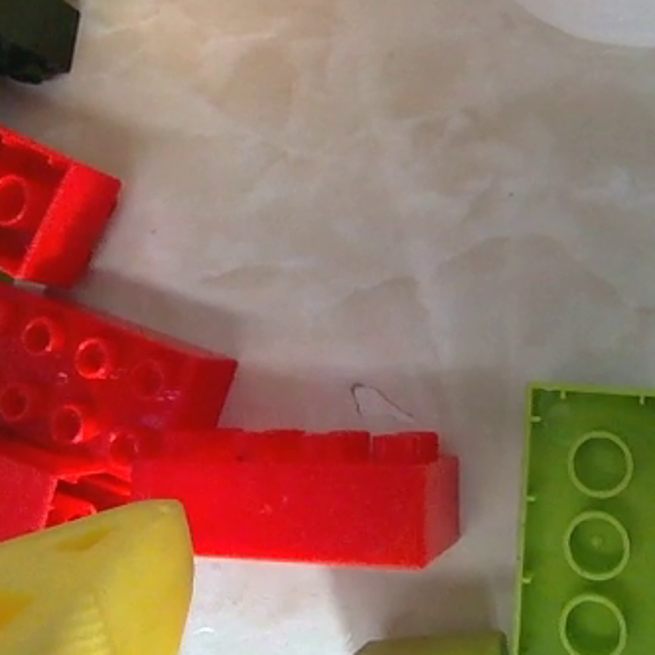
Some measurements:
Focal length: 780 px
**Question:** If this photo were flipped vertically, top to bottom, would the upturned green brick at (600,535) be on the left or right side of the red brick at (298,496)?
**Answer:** right

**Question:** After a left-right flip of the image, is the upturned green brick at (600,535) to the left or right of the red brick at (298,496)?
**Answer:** left

